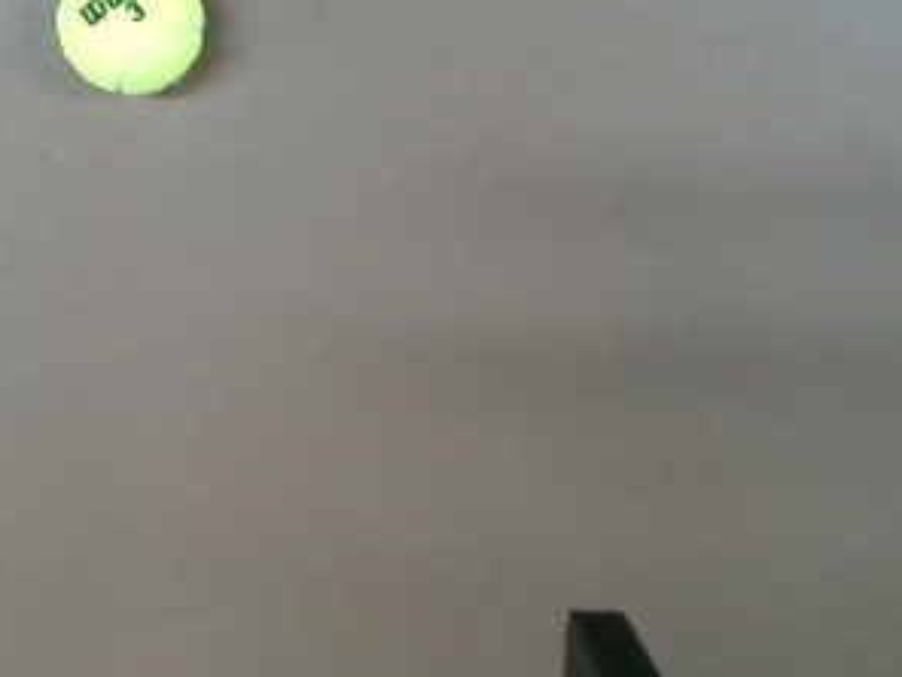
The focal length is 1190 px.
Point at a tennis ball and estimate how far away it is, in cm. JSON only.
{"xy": [132, 4], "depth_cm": 53.3}
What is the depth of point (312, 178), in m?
0.606
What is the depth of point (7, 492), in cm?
63.1
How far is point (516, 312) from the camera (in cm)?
61.7
